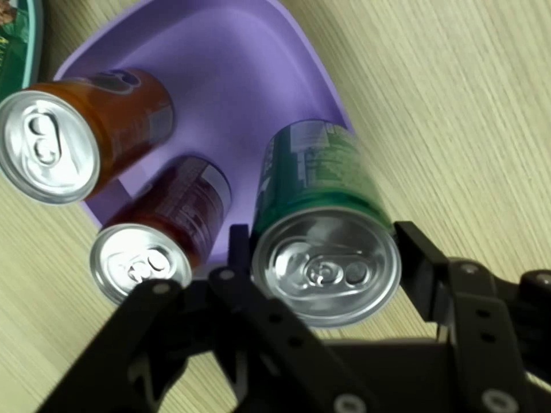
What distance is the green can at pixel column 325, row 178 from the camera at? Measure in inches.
6.2 inches
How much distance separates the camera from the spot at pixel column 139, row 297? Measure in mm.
109 millimetres
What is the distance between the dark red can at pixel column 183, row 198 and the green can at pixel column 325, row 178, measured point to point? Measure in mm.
98 millimetres
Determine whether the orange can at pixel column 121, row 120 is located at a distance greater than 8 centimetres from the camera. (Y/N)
Y
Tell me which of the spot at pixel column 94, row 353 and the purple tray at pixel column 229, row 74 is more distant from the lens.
the purple tray at pixel column 229, row 74
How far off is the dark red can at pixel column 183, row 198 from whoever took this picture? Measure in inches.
8.9 inches
